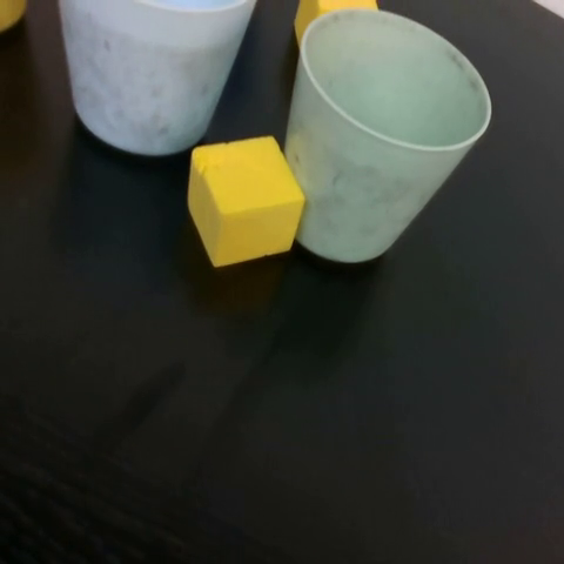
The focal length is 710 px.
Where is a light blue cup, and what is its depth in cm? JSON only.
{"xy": [390, 111], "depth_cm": 33.4}
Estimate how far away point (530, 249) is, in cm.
38.7
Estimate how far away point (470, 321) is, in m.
0.341
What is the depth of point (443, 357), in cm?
32.3
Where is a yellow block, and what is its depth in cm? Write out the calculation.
Pixel: (247, 200)
Opposite edges: (233, 143), (258, 256)
Size in pixels = √((258 − 233)² + (256 − 143)²) = 116 px
Physical size ≈ 5.0 cm
Distance from the camera = focal length × physical size ÷ size in pixels = 710 × 5.0 ÷ 116 = 30.6 cm
